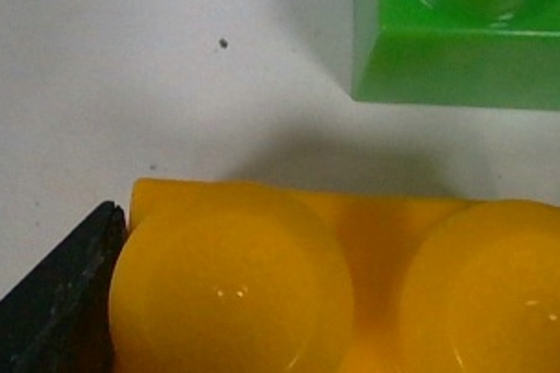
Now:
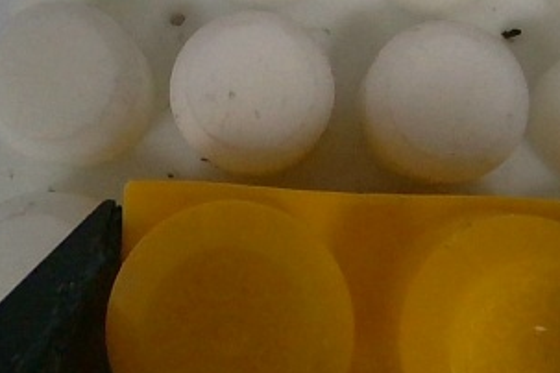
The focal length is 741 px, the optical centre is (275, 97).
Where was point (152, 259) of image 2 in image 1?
moved
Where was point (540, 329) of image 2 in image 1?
moved
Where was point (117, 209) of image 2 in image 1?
on the gripper
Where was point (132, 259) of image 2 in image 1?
on the gripper
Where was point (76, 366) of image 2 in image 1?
on the gripper
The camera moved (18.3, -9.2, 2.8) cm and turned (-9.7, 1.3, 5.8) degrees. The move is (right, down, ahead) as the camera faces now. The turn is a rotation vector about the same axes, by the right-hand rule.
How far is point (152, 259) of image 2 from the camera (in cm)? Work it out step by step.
Match in image 1: it moved, so can't triangulate
Depth by eye ≈ 7.7 cm
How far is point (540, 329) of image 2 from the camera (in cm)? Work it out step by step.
Match in image 1: it moved, so can't triangulate
Depth by eye ≈ 7.3 cm
